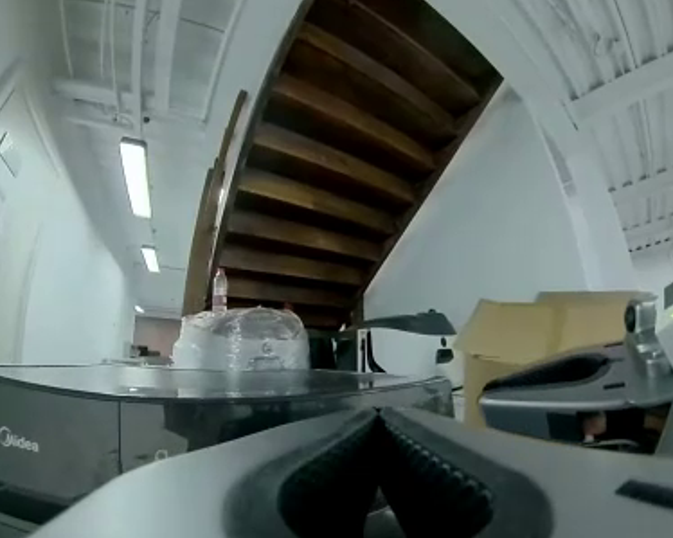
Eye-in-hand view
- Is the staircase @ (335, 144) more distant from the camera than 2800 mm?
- nope
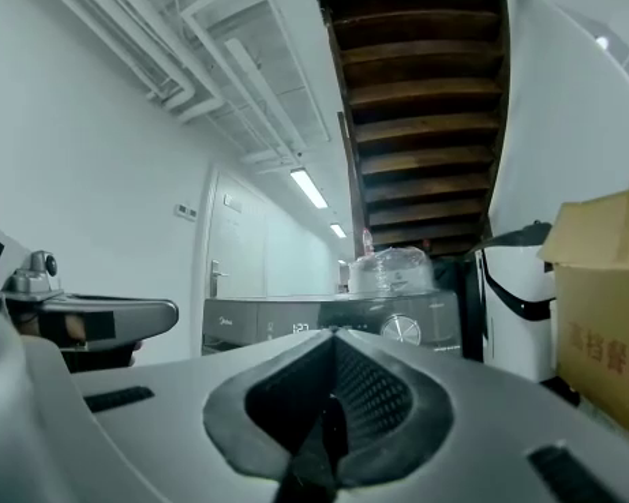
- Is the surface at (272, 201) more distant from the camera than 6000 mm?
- nope
